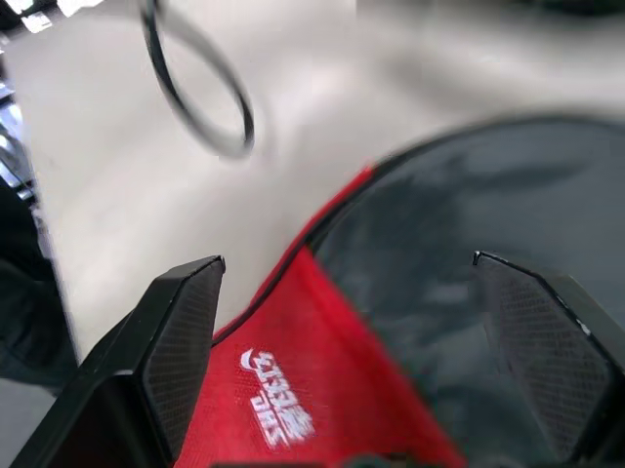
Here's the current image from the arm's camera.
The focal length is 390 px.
Now find how far the spot at <392, 245> is from the spot at <377, 373>. Report lengths in inches.
2.2 inches
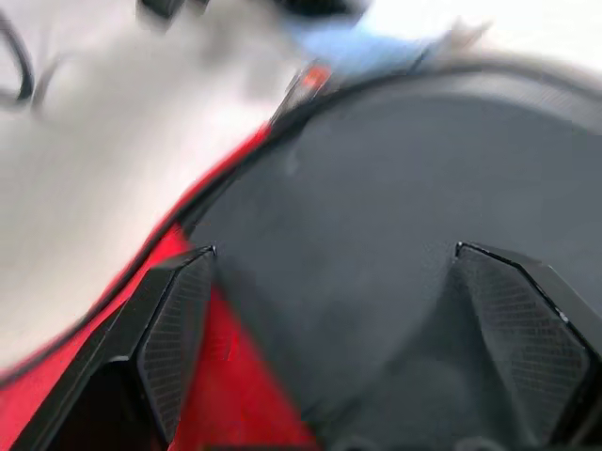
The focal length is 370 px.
Now find how far the spot at <189, 134> is from the spot at <565, 341>. Report lengths in inches.
6.1 inches
